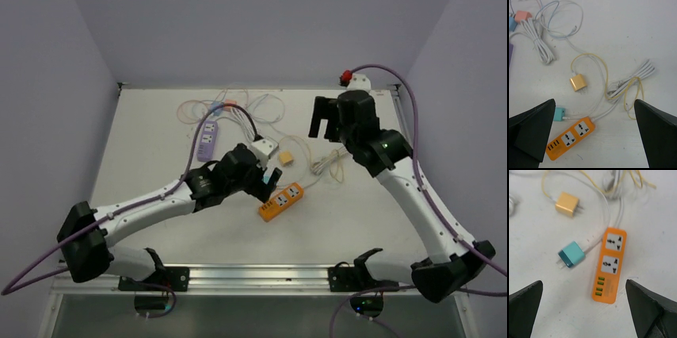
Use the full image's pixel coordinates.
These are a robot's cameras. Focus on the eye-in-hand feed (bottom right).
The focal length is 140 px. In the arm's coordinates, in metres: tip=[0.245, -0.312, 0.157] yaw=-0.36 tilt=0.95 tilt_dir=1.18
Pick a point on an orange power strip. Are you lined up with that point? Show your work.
Orange power strip: pixel (610, 265)
Where the gripper would land if lowered vertically: (584, 277)
Gap right in the picture ≈ 0.052 m
Gap up in the picture ≈ 0.025 m
Picture right, in the arm's axes = (cos(yaw), sin(yaw)) = (cos(-0.36), sin(-0.36)) = (0.936, -0.352)
Picture up, in the arm's axes = (-sin(yaw), cos(yaw)) = (0.352, 0.936)
Move = gap right × picture right + gap up × picture up = 0.052 × (0.936, -0.352) + 0.025 × (0.352, 0.936) = (0.057, 0.005) m
New position = tip + move = (0.245, -0.312) + (0.057, 0.005) = (0.302, -0.307) m
Distance to move = √(0.057² + 0.005²) = 0.057 m
Lined up (within 0.02 m)? 0.057 ≥ 0.02, so no
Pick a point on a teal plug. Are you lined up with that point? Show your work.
Teal plug: pixel (571, 254)
Where the gripper would land if lowered vertically: (584, 277)
Gap right in the picture ≈ -0.027 m
Gap up in the picture ≈ 0.045 m
Picture right, in the arm's axes = (cos(yaw), sin(yaw)) = (cos(-0.36), sin(-0.36)) = (0.936, -0.352)
Picture up, in the arm's axes = (-sin(yaw), cos(yaw)) = (0.352, 0.936)
Move = gap right × picture right + gap up × picture up = -0.027 × (0.936, -0.352) + 0.045 × (0.352, 0.936) = (-0.009, 0.052) m
New position = tip + move = (0.245, -0.312) + (-0.009, 0.052) = (0.236, -0.260) m
Distance to move = √((-0.009)² + 0.052²) = 0.053 m
Lined up (within 0.02 m)? 0.053 ≥ 0.02, so no
